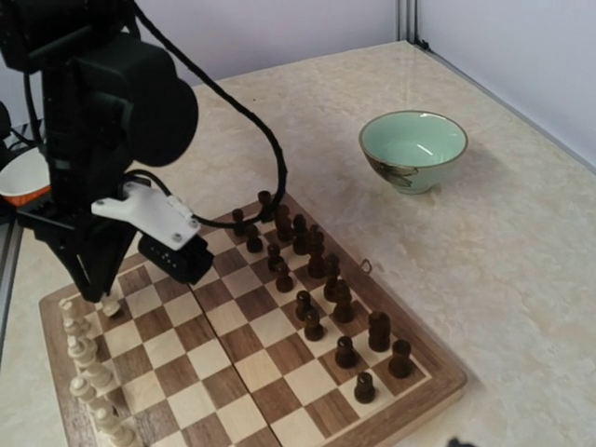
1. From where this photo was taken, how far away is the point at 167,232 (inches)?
13.2 inches.
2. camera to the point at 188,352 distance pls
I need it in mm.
379 millimetres.
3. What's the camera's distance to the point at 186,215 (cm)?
35.2 centimetres.
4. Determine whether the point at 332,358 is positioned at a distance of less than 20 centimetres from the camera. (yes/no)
No.
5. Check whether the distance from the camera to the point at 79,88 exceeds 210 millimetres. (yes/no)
Yes.
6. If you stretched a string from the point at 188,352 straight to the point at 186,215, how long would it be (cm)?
11.5 centimetres.
